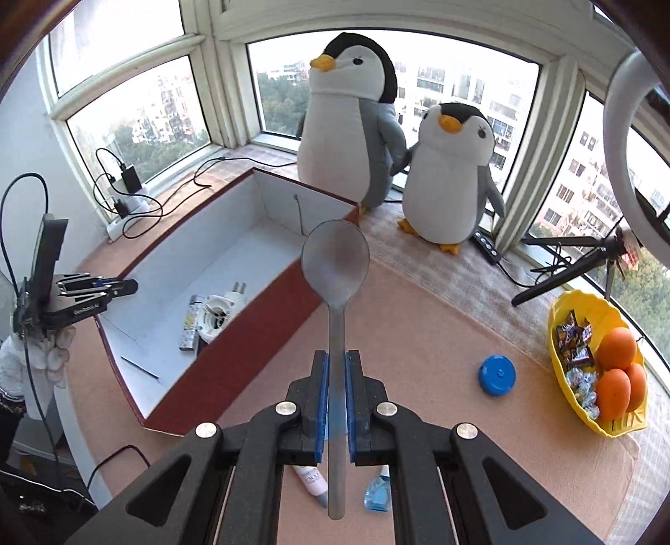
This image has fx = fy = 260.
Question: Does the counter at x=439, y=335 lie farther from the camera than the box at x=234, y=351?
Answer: yes

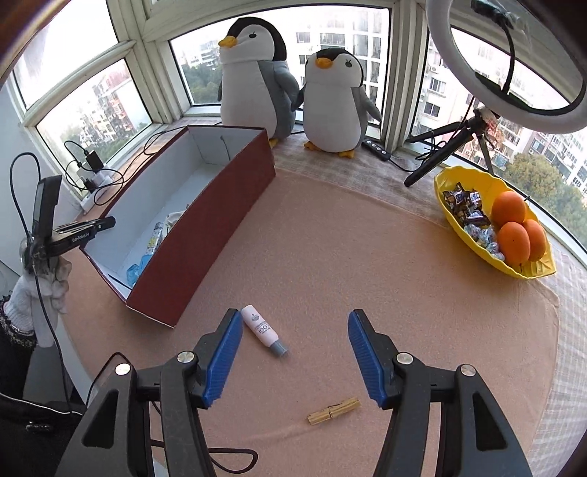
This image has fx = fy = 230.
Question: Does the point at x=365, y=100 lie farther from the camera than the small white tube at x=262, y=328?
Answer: yes

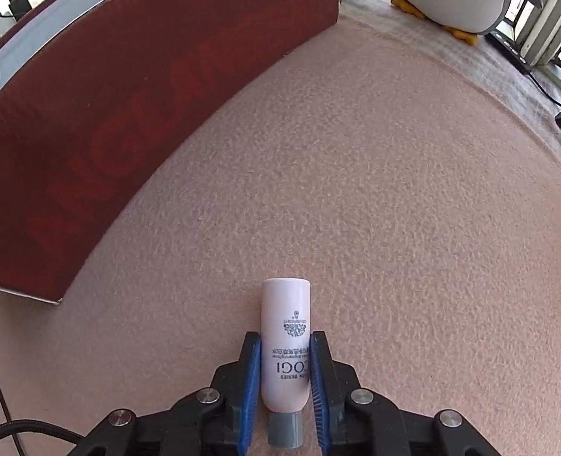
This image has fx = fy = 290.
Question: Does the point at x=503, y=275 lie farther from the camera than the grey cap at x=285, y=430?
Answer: yes

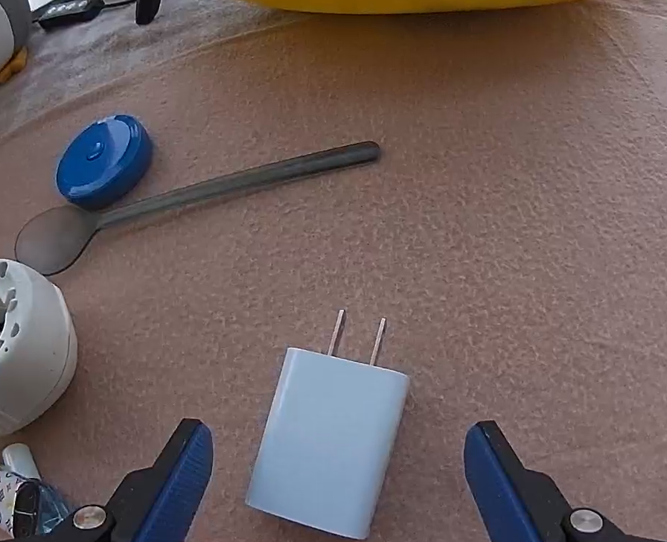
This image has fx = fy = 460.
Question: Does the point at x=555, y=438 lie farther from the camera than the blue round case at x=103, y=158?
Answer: no

